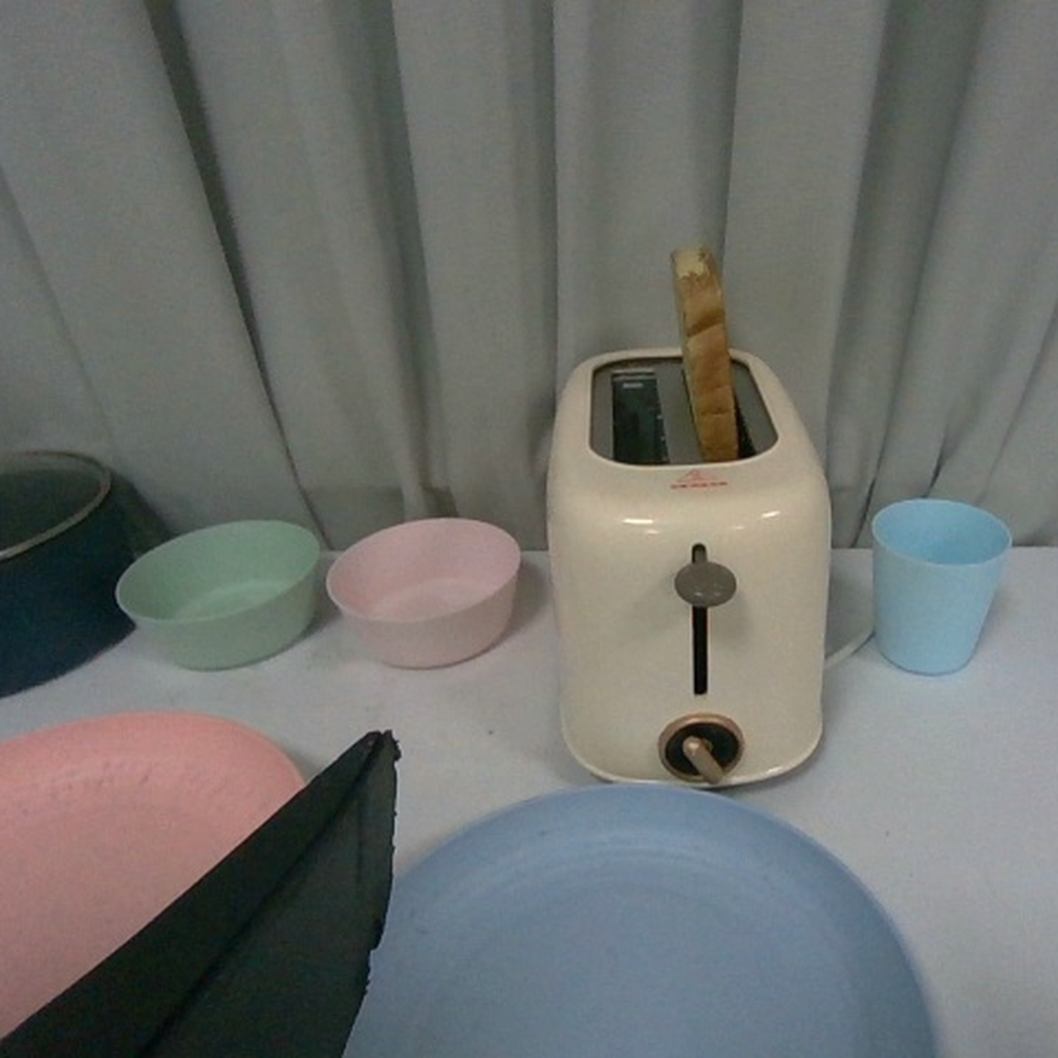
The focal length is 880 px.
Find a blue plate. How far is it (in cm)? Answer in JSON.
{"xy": [600, 920], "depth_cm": 36.7}
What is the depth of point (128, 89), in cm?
45.3
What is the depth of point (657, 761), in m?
0.41
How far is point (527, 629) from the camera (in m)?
0.56
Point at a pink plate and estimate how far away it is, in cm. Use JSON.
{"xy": [82, 825], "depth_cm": 41.6}
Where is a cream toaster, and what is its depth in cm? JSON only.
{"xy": [688, 563], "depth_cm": 35.8}
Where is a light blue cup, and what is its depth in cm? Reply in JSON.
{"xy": [964, 541], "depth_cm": 51.2}
